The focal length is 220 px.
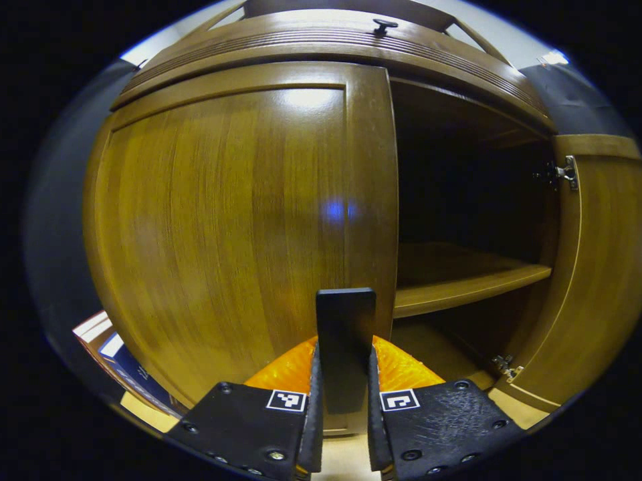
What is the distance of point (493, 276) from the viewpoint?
6.70 inches

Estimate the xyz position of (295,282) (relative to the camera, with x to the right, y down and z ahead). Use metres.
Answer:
(-0.016, 0.029, 0.129)

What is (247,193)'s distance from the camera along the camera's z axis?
11.5 cm

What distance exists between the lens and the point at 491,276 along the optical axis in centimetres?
17.3

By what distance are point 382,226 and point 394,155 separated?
0.158 feet

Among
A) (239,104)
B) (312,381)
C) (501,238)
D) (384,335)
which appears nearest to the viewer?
(312,381)

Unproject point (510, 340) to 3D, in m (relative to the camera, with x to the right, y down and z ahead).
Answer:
(0.317, 0.199, 0.217)

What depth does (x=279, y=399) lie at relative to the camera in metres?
0.058

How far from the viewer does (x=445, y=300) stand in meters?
0.143

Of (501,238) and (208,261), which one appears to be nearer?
(208,261)

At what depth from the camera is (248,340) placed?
0.139 meters

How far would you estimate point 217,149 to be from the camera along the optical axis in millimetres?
108

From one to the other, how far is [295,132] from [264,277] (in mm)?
99

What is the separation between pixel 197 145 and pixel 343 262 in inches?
4.95

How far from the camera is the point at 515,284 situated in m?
0.148

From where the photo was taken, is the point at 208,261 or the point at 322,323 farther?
the point at 208,261

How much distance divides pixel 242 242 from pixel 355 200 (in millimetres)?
72

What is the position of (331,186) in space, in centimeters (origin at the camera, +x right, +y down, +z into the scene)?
(0.5, -3.4, 11.6)

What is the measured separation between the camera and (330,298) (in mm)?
99

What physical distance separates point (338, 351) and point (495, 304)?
1.171 feet

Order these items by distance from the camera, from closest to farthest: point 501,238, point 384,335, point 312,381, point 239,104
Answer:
point 312,381 → point 239,104 → point 384,335 → point 501,238

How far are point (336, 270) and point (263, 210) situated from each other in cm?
5.9
